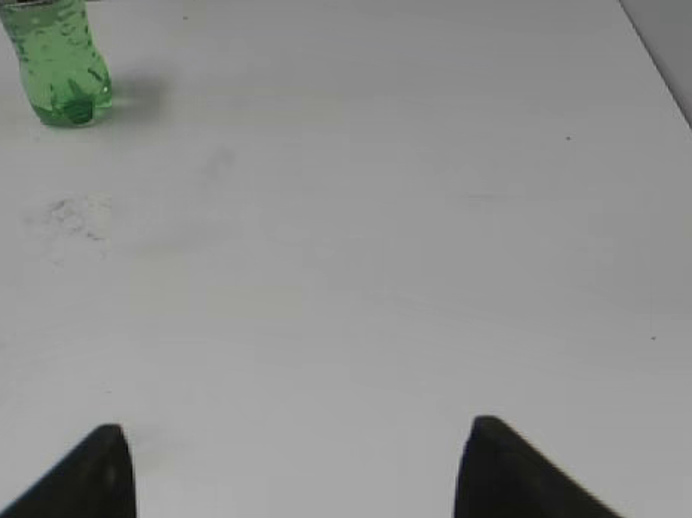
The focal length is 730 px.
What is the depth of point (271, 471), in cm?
36.6
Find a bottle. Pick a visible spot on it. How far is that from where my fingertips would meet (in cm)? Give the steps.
Where the fingertips would meet: pixel (298, 483), depth ≈ 12.1 cm
Bottle: pixel (66, 78), depth ≈ 50.5 cm
Ahead = object depth − fingertip depth = 50.5 − 12.1 = 38.4 cm
Right of the fingertips ≈ -16.3 cm
Down from the fingertips ≈ -19.9 cm
Total distance = √(ahead² + right² + down²) = √(38.4² + (-16.3)² + (-19.9)²) = 46.2 cm
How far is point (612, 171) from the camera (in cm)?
48.8
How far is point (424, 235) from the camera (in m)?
0.459
